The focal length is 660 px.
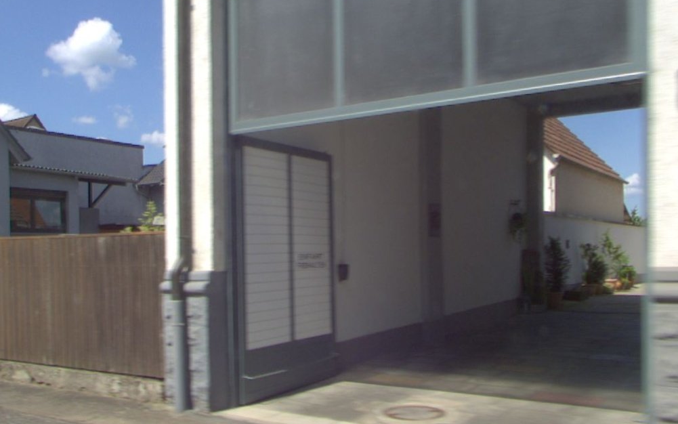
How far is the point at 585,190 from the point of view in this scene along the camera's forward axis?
780 inches

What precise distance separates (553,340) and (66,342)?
6970 mm

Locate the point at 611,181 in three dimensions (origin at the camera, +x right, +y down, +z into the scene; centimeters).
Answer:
(889, -92, 2281)

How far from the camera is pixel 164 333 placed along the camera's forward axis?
6.19 m

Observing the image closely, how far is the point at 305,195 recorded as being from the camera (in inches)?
283

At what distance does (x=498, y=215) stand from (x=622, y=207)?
13.3 metres

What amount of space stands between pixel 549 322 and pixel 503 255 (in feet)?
4.78

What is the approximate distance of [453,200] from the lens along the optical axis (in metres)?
11.0

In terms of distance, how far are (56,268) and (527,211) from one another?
9937 mm

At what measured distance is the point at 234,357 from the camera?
6030 millimetres

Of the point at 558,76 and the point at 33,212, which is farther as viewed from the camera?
the point at 33,212

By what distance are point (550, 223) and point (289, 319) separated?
1057 cm

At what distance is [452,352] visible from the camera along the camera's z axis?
362 inches

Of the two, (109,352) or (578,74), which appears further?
(109,352)

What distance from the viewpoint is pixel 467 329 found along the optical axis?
440 inches

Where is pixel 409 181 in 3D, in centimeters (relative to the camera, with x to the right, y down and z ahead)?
(100, -42, 978)

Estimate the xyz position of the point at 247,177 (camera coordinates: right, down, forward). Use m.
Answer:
(-0.88, -0.32, 6.33)

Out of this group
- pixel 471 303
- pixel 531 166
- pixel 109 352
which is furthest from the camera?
pixel 531 166

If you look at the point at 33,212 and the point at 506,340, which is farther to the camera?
the point at 33,212

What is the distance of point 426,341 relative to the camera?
390 inches

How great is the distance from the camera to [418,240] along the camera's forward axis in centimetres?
998

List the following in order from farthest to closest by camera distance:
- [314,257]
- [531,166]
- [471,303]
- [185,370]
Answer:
[531,166] → [471,303] → [314,257] → [185,370]

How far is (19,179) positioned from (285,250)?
19.6 m
